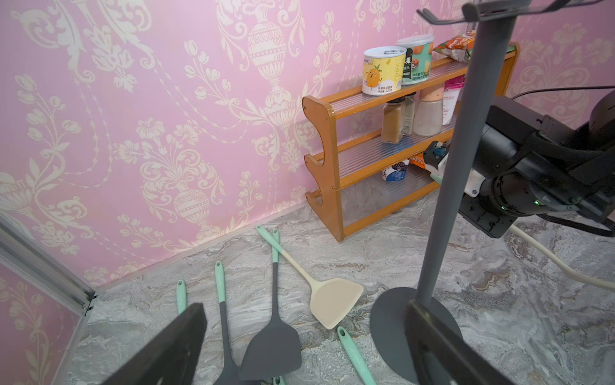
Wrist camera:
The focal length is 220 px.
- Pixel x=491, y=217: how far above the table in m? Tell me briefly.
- It's 0.163 m up.
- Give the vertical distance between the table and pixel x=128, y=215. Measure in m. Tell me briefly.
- It's 0.140 m up.
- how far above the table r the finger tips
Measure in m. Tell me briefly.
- I'd estimate 0.319 m.
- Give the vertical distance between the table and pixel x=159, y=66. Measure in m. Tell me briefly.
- It's 0.397 m up.
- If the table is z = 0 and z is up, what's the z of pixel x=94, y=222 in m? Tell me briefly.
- It's 0.150 m up.
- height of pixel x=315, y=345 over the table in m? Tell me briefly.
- It's 0.000 m up.
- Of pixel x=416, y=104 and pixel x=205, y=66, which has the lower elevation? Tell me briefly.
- Pixel x=416, y=104 is lower.
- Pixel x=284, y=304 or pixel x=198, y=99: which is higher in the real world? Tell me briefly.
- It's pixel x=198, y=99.
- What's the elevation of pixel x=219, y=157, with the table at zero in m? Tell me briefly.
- It's 0.202 m up.
